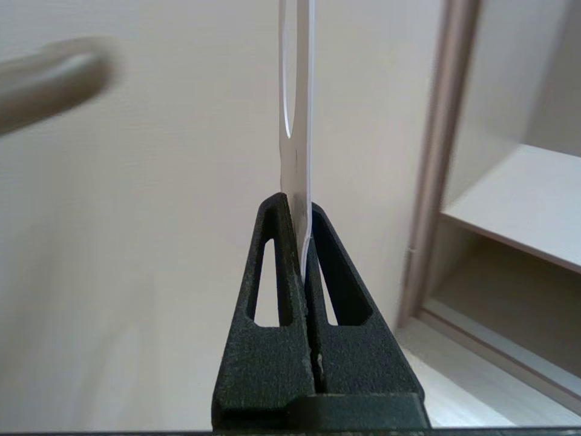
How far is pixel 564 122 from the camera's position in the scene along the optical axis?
1181mm

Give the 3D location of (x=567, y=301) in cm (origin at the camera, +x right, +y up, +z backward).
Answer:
(79.7, -24.3, -121.2)

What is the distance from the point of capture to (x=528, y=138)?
125.7cm

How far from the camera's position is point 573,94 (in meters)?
1.138

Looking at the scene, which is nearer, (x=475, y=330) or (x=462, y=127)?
(x=462, y=127)

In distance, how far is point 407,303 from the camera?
3.801ft

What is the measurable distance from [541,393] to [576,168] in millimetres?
609

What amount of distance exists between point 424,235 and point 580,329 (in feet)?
1.758

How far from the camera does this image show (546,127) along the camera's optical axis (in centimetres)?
121.5

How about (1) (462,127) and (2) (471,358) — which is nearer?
(1) (462,127)

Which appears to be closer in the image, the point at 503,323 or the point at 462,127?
the point at 462,127

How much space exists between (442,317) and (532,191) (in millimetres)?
410

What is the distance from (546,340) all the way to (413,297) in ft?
1.175

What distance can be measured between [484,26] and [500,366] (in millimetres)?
860

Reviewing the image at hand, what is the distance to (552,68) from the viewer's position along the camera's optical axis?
44.81 inches

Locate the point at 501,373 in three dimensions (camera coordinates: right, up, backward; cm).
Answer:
(56.8, -42.1, -111.9)

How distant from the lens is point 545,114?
47.32 inches

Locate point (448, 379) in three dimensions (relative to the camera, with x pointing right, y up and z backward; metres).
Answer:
(0.423, -0.436, -1.106)

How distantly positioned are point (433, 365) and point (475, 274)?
0.333 m

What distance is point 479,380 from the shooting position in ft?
3.620

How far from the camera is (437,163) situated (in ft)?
2.992
